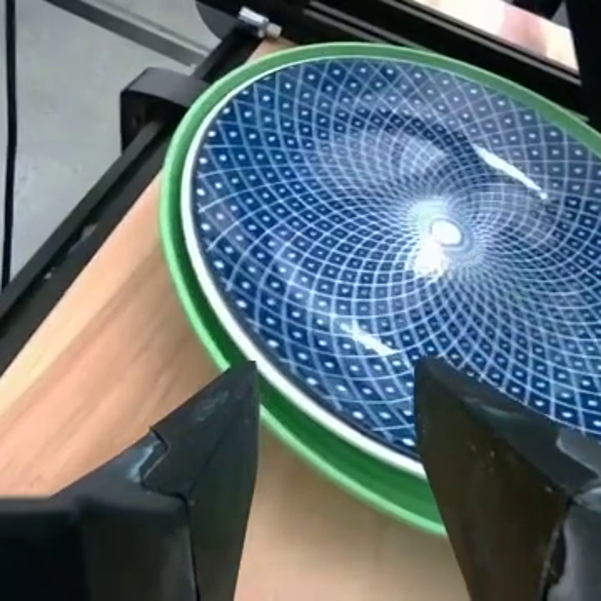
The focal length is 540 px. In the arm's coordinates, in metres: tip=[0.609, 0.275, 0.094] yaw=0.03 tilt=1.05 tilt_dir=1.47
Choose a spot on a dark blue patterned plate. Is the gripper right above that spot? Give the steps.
Dark blue patterned plate: pixel (448, 236)
Going straight down, the gripper lands at: (252, 521)
Gap right in the picture ≈ 0.084 m
Gap up in the picture ≈ 0.128 m
Picture right, in the arm's axes = (cos(yaw), sin(yaw)) = (cos(0.03), sin(0.03)) = (1.000, 0.030)
Picture up, in the arm's axes = (-sin(yaw), cos(yaw)) = (-0.030, 1.000)
Move = gap right · picture right + gap up · picture up = 0.084 · (1.000, 0.030) + 0.128 · (-0.030, 1.000) = (0.080, 0.131) m
New position = tip + move = (0.609, 0.275) + (0.080, 0.131) = (0.689, 0.406) m
Length of the move = √(0.080² + 0.131²) = 0.153 m
Lined up (within 0.02 m)? 0.153 ≥ 0.02, so no
